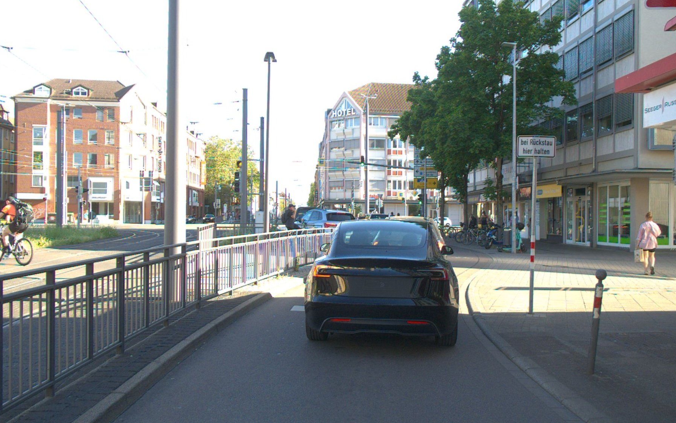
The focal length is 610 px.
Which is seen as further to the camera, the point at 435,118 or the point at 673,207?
the point at 435,118

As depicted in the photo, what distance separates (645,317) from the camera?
881 cm

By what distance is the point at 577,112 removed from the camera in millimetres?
31289

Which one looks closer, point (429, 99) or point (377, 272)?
point (377, 272)

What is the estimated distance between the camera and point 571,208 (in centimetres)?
3263

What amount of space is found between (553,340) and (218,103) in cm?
2104

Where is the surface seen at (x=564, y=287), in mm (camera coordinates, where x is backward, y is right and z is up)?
(-13046, 4893, -1552)

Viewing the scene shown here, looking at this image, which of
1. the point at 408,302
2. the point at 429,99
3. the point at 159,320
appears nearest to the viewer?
the point at 408,302

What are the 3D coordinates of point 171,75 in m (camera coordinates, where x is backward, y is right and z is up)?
(-9.74, -2.67, 2.08)

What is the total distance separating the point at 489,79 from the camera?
2708 cm

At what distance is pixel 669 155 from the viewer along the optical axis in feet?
83.6

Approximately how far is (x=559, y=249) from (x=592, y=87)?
834 cm

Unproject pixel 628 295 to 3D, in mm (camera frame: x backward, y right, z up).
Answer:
(-11561, 5565, -1536)

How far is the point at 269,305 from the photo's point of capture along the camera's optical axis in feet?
32.7

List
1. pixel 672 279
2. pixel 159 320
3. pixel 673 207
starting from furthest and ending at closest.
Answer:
pixel 673 207 > pixel 672 279 > pixel 159 320

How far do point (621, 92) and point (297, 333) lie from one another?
6.16 meters

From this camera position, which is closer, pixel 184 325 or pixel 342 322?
pixel 342 322

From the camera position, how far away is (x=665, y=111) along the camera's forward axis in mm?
8755

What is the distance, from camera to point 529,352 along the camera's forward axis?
675cm

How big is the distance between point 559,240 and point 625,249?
740 cm

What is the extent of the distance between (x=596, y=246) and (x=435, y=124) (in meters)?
9.49

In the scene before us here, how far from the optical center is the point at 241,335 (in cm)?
765

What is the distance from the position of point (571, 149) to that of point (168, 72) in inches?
1063
